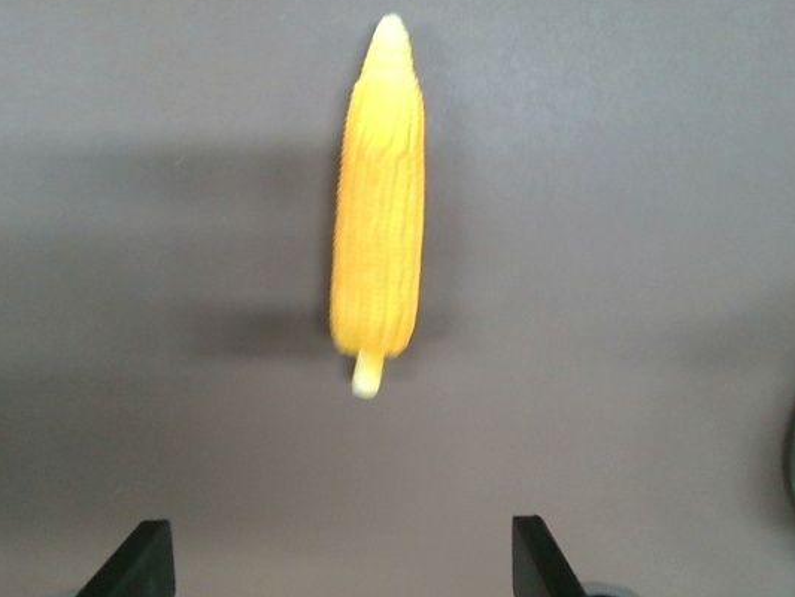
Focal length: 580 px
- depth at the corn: 11.8 inches
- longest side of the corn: 8.3 inches
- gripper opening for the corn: 1.8 inches
